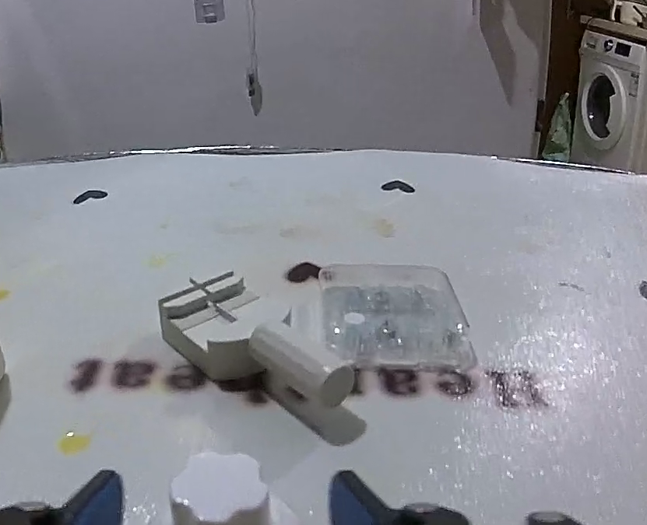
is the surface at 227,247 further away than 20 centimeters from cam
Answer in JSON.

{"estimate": true}

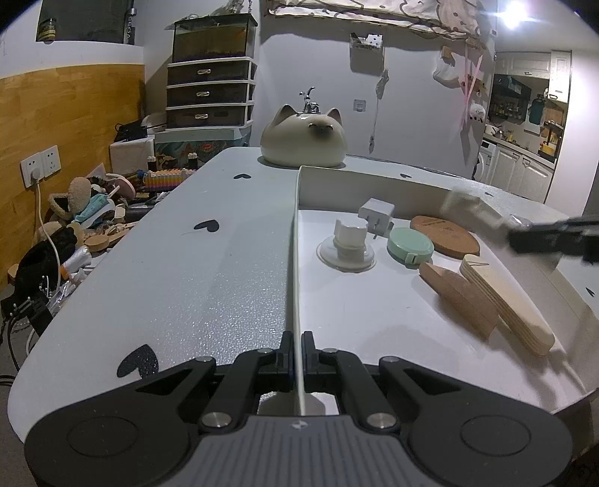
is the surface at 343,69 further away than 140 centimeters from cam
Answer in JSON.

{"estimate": false}

